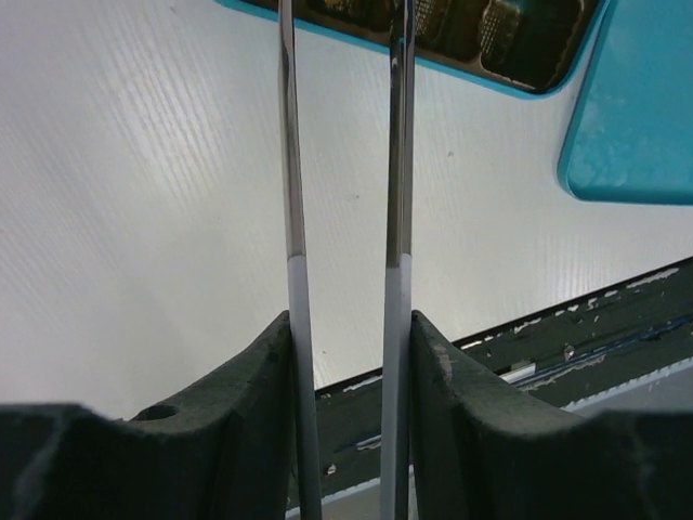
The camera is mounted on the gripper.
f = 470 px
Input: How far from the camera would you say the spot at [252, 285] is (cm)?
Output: Roughly 31.0 centimeters
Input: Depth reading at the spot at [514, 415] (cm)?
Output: Roughly 7.0 centimeters
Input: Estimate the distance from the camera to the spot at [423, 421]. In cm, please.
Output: Roughly 9.7 centimeters
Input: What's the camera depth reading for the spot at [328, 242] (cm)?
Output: Roughly 30.5 centimeters
